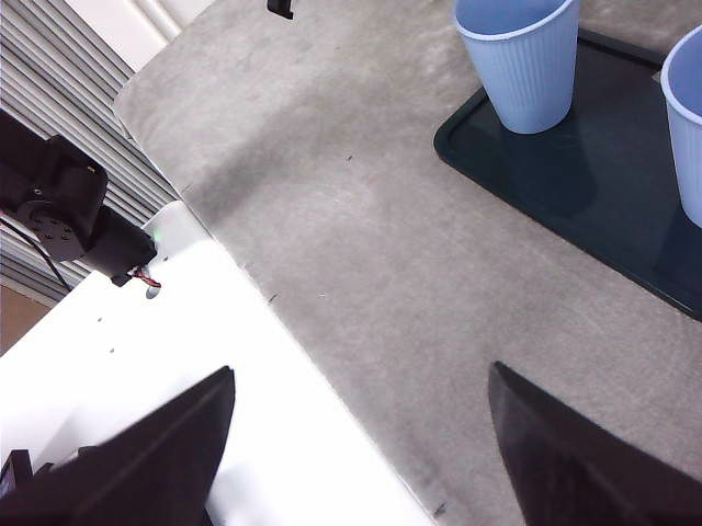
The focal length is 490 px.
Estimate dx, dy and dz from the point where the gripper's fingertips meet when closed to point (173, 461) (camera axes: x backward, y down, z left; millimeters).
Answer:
(33, 7, 35)

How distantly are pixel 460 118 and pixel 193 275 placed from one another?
11.82 inches

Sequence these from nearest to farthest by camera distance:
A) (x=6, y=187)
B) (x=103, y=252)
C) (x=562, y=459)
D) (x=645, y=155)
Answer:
(x=562, y=459) → (x=645, y=155) → (x=6, y=187) → (x=103, y=252)

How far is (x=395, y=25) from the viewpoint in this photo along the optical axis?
0.558 meters

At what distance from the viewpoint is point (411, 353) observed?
35.9 cm

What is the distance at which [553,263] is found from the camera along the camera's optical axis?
1.134ft

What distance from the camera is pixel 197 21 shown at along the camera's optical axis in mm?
789

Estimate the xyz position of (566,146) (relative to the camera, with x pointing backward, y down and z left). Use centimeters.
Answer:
(-38.2, -8.9, -15.9)

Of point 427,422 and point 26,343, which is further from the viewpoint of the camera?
point 26,343

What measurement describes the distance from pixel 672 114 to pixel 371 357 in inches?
9.53

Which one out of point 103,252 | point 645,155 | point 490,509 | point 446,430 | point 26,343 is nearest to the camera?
point 490,509

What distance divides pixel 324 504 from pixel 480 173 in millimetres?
274

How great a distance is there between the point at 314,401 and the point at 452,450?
4.39 inches

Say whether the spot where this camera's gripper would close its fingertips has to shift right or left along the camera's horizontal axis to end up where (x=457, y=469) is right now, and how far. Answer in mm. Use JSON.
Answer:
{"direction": "right", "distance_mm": 60}

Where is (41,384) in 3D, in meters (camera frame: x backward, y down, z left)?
(-0.523, 0.129, 0.335)

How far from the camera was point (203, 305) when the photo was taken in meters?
0.475

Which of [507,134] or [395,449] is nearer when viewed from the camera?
[395,449]

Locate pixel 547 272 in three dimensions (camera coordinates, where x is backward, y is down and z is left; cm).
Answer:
(-34.4, 0.8, -13.1)

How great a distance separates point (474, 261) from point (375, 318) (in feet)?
0.287

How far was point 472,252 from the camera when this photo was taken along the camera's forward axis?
0.378 m

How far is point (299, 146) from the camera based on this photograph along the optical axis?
529 millimetres

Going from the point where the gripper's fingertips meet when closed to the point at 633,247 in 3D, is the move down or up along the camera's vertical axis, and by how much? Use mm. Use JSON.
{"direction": "up", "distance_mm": 39}

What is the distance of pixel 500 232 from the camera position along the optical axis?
1.230 ft

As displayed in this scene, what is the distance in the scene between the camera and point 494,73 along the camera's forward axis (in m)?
0.348

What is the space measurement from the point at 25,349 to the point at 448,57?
1.842ft

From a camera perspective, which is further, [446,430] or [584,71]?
[584,71]

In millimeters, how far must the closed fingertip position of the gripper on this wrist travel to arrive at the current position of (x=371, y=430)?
239
